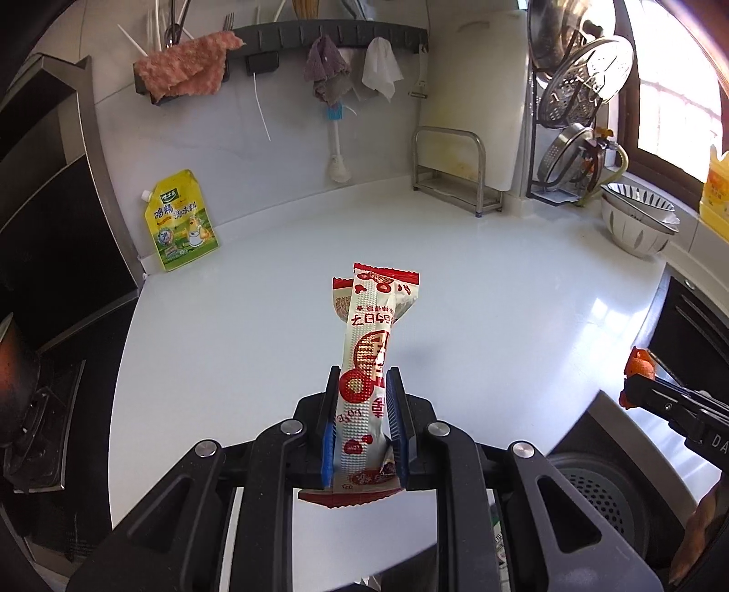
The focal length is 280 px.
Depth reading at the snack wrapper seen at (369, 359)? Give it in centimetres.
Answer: 9.8 cm
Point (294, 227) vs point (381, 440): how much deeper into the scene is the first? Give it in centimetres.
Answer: 44.9 cm
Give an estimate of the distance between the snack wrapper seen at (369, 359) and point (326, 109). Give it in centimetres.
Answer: 56.9 cm
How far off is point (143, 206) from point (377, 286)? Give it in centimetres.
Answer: 55.5 cm
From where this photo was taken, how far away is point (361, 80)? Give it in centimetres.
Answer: 41.3 cm
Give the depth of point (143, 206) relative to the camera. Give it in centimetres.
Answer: 40.1 cm
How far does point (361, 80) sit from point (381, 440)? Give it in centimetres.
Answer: 58.1 cm
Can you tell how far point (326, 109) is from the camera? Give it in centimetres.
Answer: 47.1 cm
